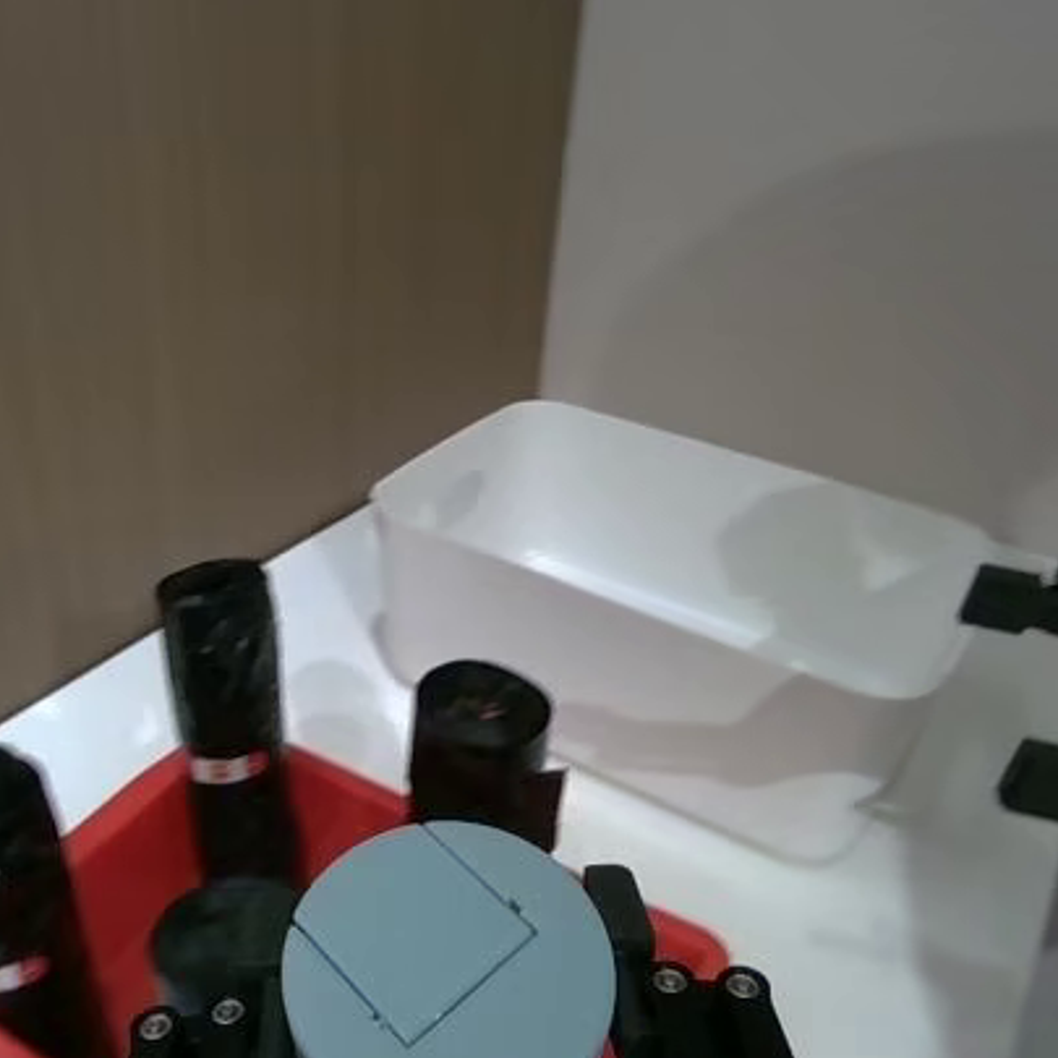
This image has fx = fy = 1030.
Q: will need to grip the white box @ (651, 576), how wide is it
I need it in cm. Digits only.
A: 26.4
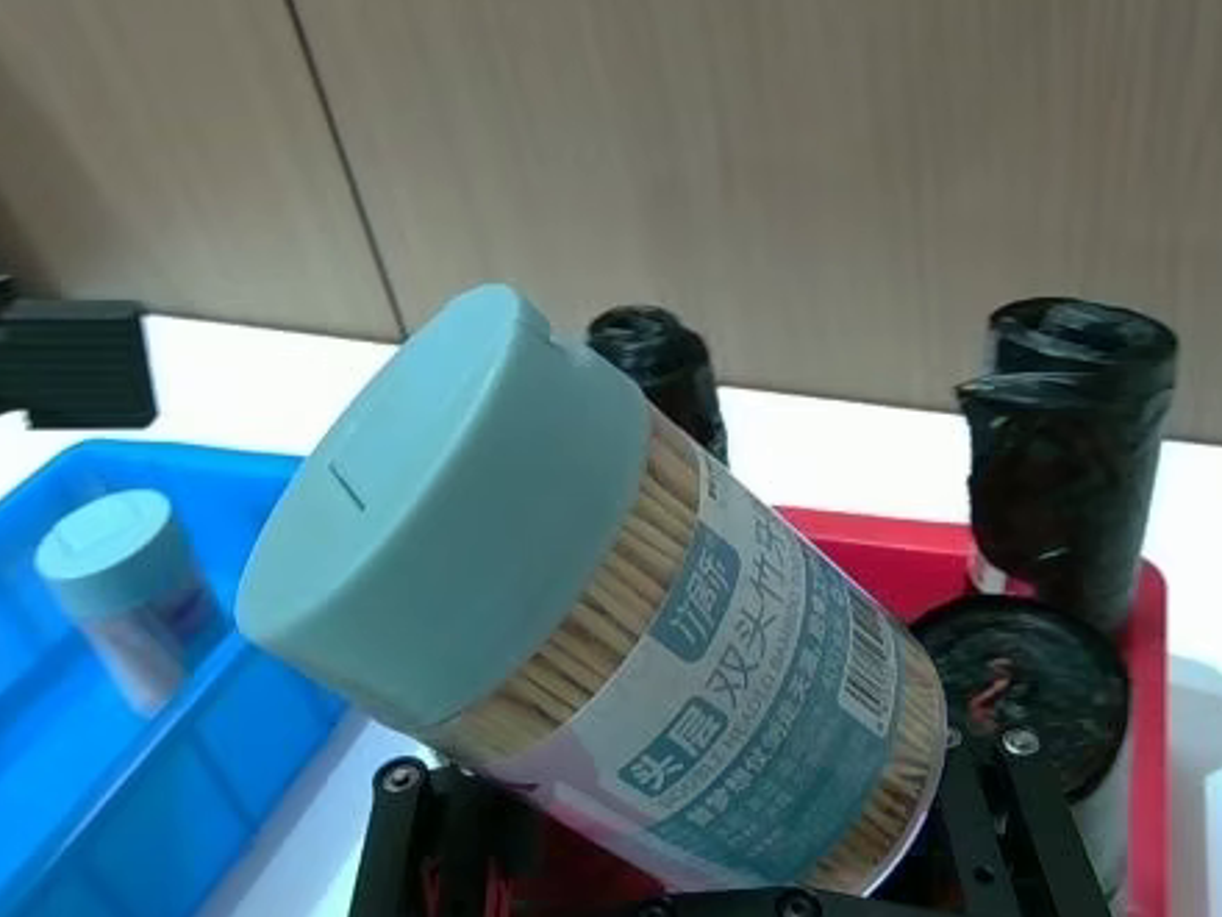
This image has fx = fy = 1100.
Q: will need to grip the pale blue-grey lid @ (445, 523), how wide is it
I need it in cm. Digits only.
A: 4.2
